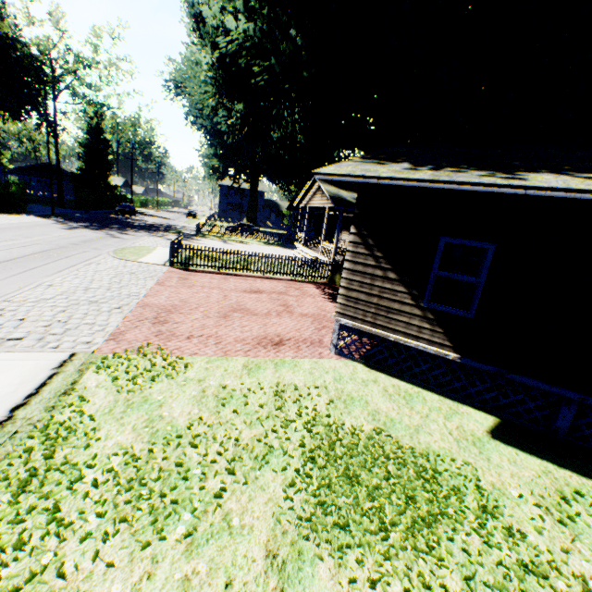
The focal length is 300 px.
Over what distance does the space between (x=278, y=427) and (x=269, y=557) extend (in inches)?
78.7

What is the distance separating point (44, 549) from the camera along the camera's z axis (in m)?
2.89

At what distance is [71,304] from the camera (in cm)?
873

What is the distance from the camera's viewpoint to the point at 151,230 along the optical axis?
30172 mm

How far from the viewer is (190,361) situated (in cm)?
676

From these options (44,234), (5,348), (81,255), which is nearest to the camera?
(5,348)

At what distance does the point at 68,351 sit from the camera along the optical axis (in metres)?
6.24

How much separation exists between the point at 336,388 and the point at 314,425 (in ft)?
4.69

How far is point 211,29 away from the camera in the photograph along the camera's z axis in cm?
1287

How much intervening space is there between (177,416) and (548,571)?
5262 mm

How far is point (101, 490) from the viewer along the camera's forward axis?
3.57 meters

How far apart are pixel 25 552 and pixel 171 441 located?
1.77m

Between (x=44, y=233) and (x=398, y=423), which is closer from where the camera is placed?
(x=398, y=423)

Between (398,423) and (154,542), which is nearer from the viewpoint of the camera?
(154,542)

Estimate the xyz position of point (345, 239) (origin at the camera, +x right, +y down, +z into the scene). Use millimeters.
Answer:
(4903, -5636, 29328)

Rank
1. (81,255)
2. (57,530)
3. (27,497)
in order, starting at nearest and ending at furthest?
(57,530), (27,497), (81,255)

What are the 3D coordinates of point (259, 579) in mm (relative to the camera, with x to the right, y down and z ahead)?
(-365, 2832, 2957)

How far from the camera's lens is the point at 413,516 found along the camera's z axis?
3.80 m

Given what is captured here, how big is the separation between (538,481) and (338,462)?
330 cm

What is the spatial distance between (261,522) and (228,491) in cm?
58

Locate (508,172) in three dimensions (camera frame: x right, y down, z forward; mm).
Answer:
(3919, -2280, 5465)

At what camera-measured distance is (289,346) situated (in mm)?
8305

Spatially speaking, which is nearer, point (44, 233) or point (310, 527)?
point (310, 527)
